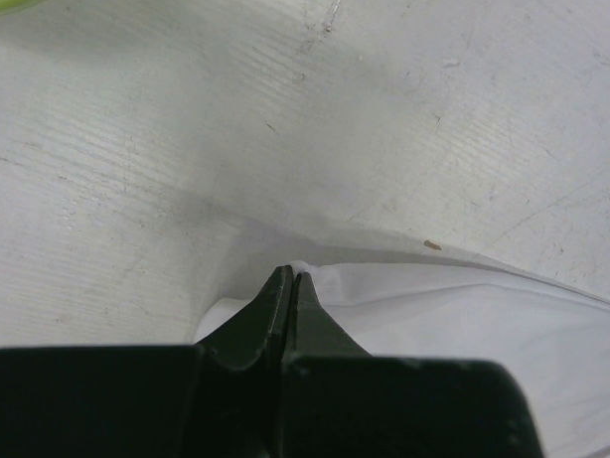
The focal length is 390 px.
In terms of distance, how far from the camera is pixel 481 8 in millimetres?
169

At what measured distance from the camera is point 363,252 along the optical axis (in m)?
0.209

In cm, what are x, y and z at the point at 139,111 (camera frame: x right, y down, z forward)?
(-6.7, -4.8, 15.9)

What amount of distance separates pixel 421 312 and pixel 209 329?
124 millimetres

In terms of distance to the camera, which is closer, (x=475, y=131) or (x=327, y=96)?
(x=327, y=96)

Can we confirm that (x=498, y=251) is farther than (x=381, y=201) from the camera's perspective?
Yes

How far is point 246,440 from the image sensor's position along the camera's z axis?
0.196ft

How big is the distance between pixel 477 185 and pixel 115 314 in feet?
0.651

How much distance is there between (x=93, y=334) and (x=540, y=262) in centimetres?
25.9

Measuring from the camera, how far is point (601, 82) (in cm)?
19.6

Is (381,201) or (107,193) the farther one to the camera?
(381,201)

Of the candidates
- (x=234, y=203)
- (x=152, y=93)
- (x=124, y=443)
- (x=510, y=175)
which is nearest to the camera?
(x=124, y=443)

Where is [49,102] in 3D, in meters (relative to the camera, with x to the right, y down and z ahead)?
(-0.100, -0.049, 0.151)

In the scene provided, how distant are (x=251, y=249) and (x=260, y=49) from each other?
9.1 cm

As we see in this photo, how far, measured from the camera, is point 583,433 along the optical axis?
32.8 cm

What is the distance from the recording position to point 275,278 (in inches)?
5.18

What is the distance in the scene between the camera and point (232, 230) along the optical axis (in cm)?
18.9

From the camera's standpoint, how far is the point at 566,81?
0.192 m

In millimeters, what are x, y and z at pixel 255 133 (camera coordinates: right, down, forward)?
(-22, -42, 172)

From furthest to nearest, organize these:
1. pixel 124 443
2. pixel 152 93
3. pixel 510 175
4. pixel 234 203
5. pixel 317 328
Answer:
pixel 510 175, pixel 234 203, pixel 152 93, pixel 317 328, pixel 124 443

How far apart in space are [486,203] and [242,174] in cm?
13.2

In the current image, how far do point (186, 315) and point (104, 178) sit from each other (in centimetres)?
8.0

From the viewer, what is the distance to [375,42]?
166 millimetres
